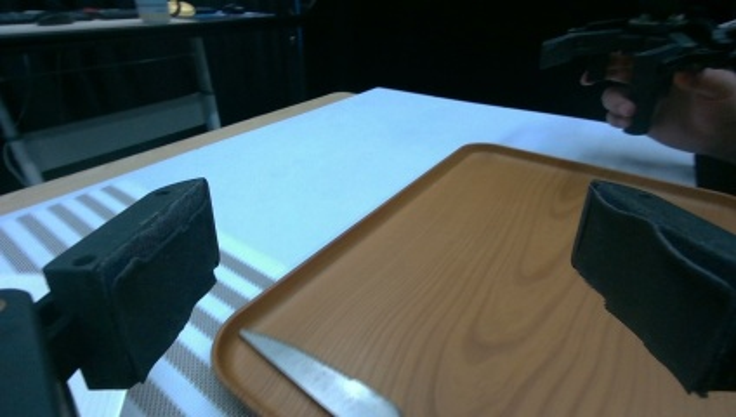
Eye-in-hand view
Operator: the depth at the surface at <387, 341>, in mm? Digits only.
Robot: 211
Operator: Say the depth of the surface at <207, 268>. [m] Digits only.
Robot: 0.084
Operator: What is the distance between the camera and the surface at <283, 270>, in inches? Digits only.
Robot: 10.6
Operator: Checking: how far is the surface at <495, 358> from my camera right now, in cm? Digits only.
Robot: 20.2
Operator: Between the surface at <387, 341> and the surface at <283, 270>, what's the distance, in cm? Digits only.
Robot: 9.7
